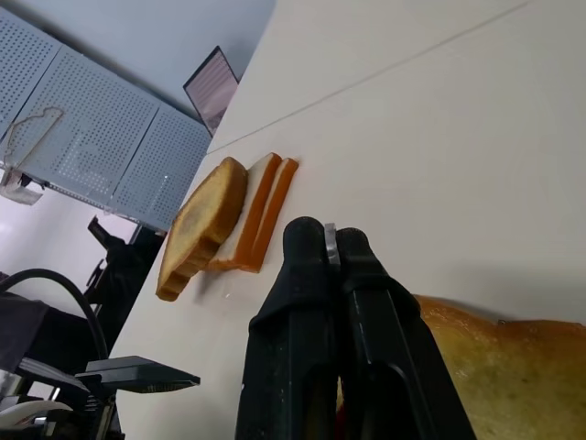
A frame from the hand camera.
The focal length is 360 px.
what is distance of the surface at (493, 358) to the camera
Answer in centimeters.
11.1cm
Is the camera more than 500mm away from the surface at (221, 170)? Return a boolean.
false
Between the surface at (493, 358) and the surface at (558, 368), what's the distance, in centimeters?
1.7cm
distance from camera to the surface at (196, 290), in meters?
0.412m
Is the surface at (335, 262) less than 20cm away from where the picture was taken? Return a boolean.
true
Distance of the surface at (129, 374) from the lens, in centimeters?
18.4cm
